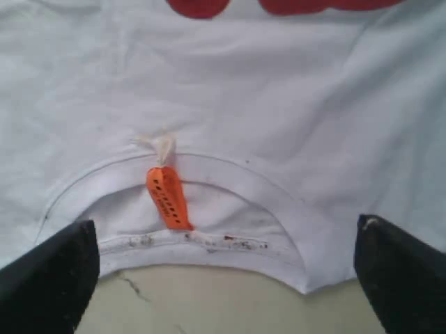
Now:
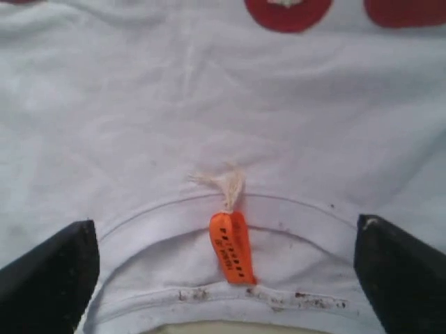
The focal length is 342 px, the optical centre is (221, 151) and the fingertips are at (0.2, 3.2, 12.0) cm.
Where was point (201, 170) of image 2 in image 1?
[139, 134]
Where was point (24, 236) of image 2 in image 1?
out of view
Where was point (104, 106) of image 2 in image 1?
[55, 81]
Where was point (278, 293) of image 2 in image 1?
[210, 236]
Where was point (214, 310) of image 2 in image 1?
[160, 255]
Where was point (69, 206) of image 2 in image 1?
[32, 167]
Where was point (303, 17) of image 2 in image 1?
[211, 7]
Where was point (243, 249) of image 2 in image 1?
[178, 199]
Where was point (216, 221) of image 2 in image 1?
[151, 174]
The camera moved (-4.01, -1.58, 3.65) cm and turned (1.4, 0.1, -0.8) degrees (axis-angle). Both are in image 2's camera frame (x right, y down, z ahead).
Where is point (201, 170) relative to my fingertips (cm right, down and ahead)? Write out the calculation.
Same point in image 1: (139, 134)
Lens distortion: small
Without the rotation = (139, 134) rotated by (-1.4, -0.1, 0.8) degrees = (139, 141)
Parallax in x = 139 - 201 = -62 px
Pixels from centre = 139 - 221 = -82 px
Depth = (focal length * move right - pixels from centre * move ahead) / parallax = (342 * (-4.01) - (-82) * 3.65) / (-62) = (-1371.42 - (-299.3)) / (-62) = -1072.12 / (-62) = 17.3 cm
Right of the camera = (x - centre x) * depth / focal length = (201 - 221) * 17.3 / 342 = -1.0 cm
Down from the camera = (y - centre y) * depth / focal length = (170 - 151) * 17.3 / 342 = 1.0 cm
Offset = (right, down, depth) - fingertips = (-1.0, 1.0, 17.3) - (0.2, 3.2, 12.0) = (-1.2, -2.2, 5.3) cm
Would the fingertips close on that exact spot? no
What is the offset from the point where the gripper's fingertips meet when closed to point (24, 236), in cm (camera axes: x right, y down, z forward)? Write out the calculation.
Same point in image 1: out of view, so can't triangulate
Depth: about 19.9 cm
Right of the camera: about -11.3 cm
Down from the camera: about 4.9 cm
Offset = (right, down, depth) - fingertips = (-11.3, 4.9, 19.9) - (0.2, 3.2, 12.0) = (-11.5, 1.7, 7.9) cm
Would the fingertips close on that exact spot? no
